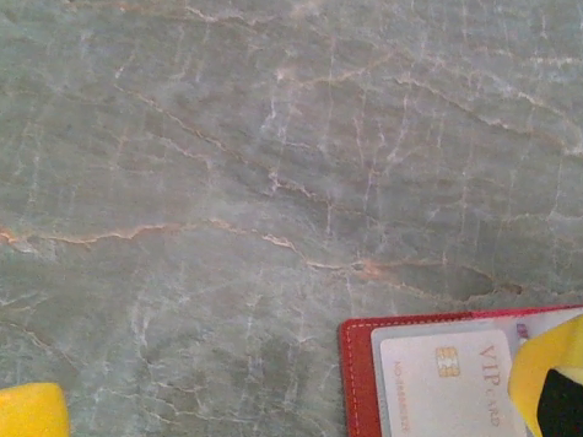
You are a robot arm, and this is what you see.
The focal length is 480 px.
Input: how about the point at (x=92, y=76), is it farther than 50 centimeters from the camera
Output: no
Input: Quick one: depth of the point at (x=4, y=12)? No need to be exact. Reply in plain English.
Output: The point at (x=4, y=12) sits about 25 centimeters away.
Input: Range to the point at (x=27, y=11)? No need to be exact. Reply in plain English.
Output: Maybe 25 centimeters.
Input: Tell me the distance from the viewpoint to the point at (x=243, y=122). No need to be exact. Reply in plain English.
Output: 23 centimeters, roughly.
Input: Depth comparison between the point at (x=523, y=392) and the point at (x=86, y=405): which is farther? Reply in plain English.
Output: The point at (x=86, y=405), it's more distant.
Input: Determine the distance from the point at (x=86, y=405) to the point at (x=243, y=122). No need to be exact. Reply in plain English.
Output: roughly 14 centimeters
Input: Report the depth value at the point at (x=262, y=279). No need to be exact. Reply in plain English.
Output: 21 centimeters or so.
